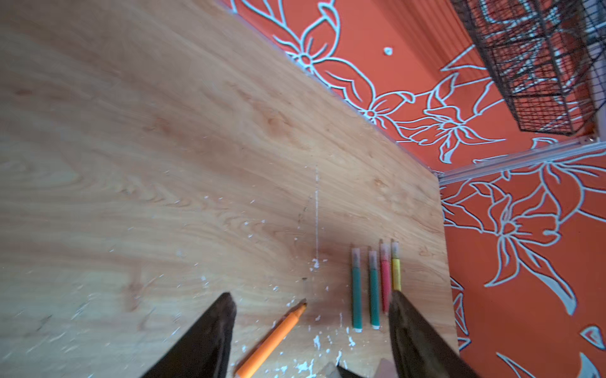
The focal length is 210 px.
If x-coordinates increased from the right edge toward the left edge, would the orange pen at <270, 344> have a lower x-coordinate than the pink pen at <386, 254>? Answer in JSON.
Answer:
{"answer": "no"}
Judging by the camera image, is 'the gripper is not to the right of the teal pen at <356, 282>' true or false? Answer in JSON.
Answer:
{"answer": "true"}
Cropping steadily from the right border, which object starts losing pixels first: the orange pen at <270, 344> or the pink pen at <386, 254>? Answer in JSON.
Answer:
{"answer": "the pink pen"}
